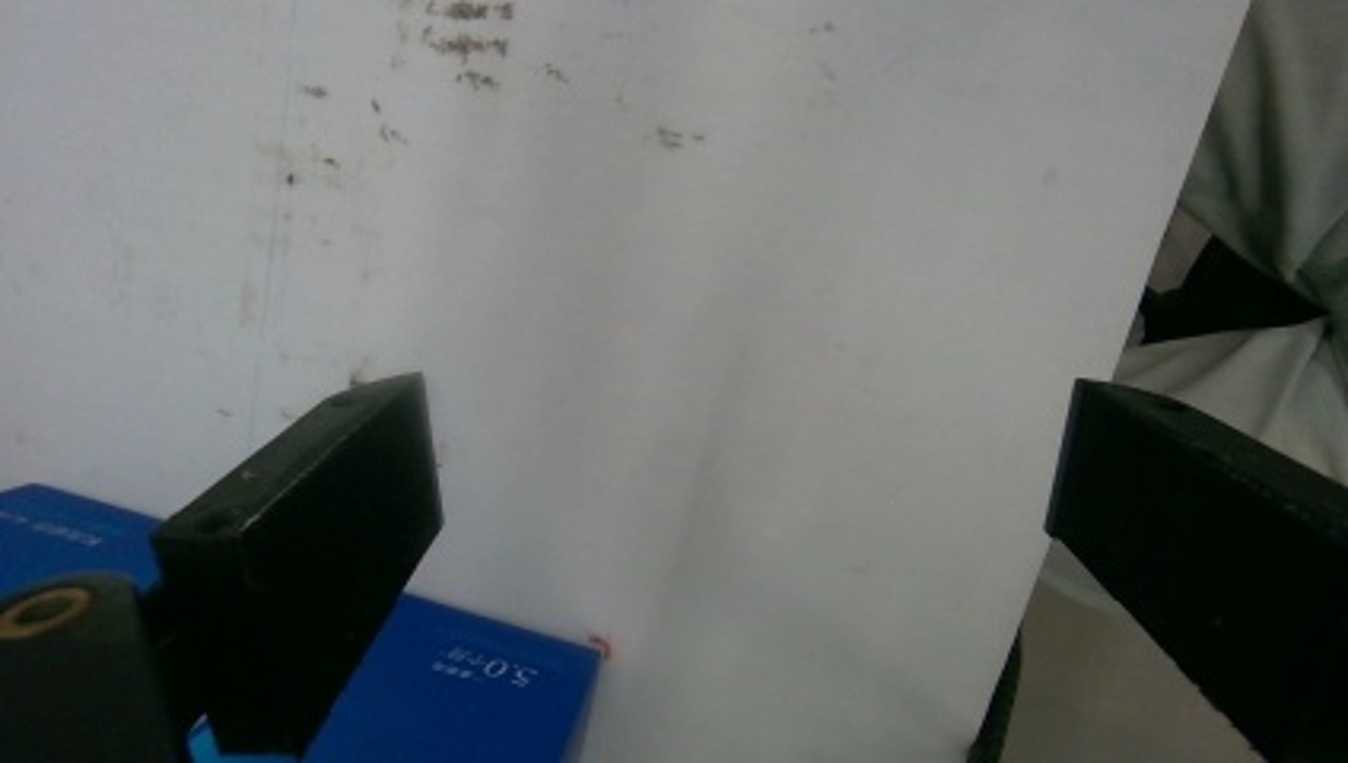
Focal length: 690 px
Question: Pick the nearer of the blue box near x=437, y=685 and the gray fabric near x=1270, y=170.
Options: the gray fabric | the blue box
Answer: the blue box

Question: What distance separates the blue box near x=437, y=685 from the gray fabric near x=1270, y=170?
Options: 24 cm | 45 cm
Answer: 45 cm

